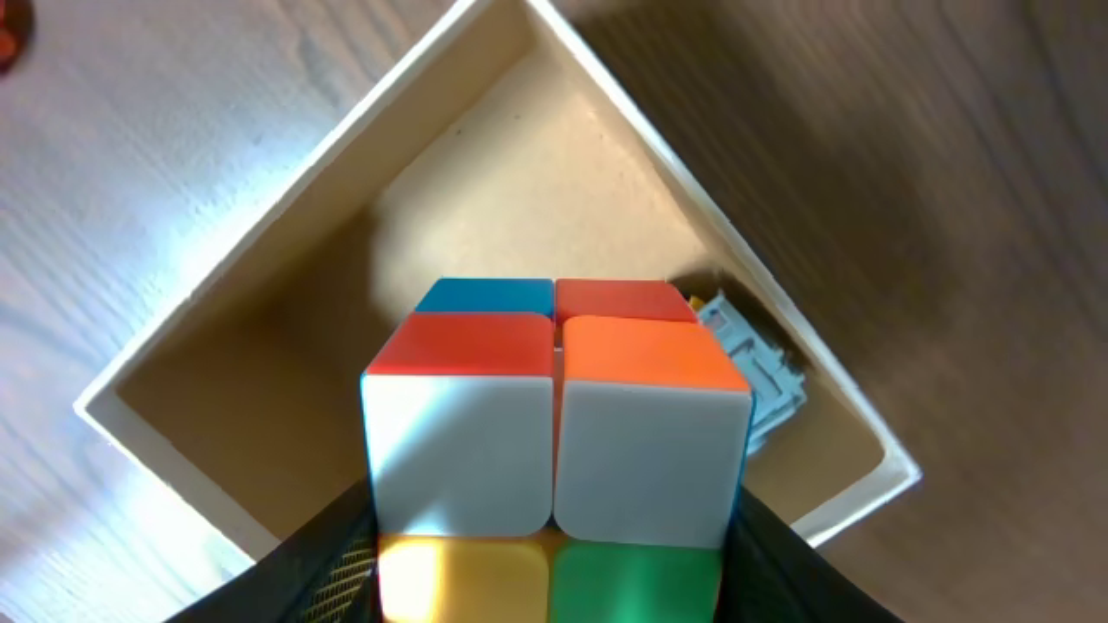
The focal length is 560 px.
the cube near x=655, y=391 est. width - 1.0 inches
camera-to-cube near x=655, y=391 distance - 3.0 inches
